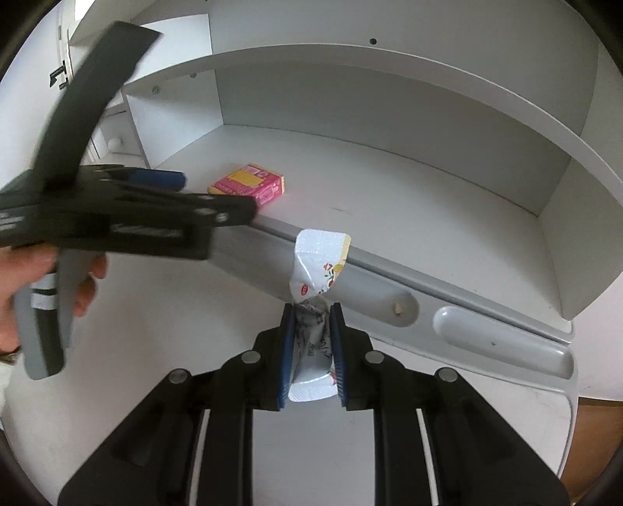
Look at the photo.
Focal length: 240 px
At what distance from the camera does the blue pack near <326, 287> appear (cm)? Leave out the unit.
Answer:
no blue pack in this image
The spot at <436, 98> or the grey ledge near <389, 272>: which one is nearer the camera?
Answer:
grey ledge near <389, 272>
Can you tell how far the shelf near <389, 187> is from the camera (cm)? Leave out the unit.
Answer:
21.1
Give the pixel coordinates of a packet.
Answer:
<249, 187>
